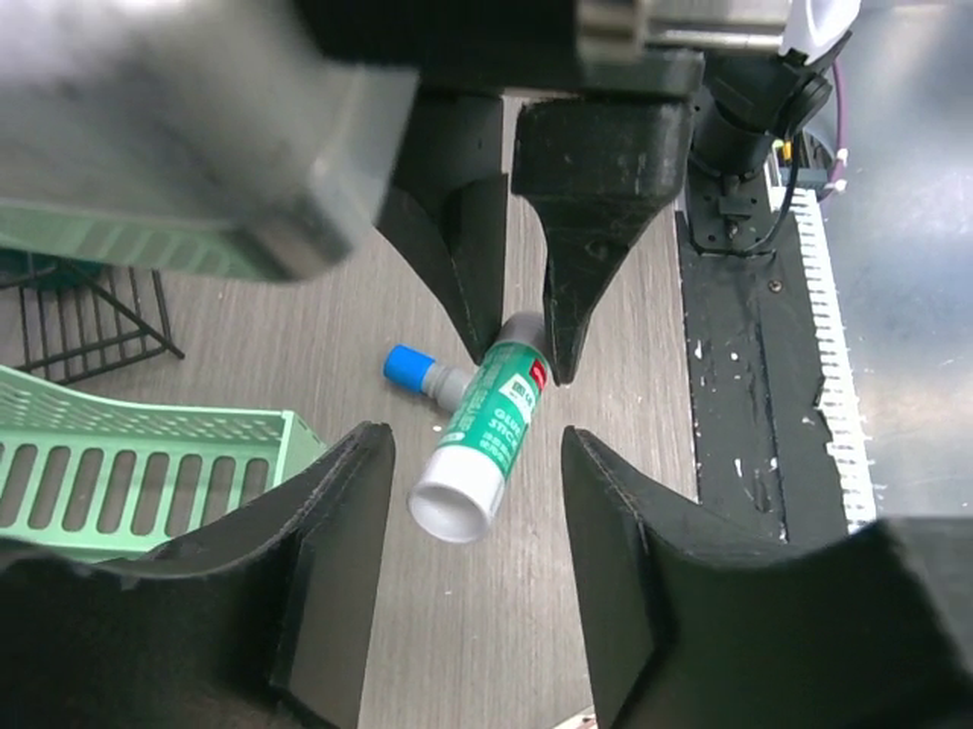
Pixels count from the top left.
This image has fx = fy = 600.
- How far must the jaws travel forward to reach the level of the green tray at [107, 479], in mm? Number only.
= 126
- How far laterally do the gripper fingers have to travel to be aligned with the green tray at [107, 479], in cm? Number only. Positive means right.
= -26.3
